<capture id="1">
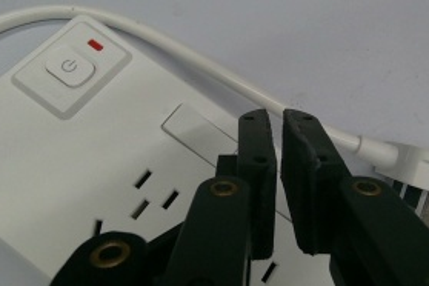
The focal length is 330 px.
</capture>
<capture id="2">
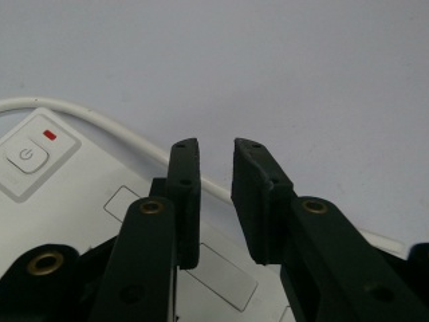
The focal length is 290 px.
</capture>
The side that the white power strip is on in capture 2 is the left.
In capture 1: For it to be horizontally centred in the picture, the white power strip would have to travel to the right.
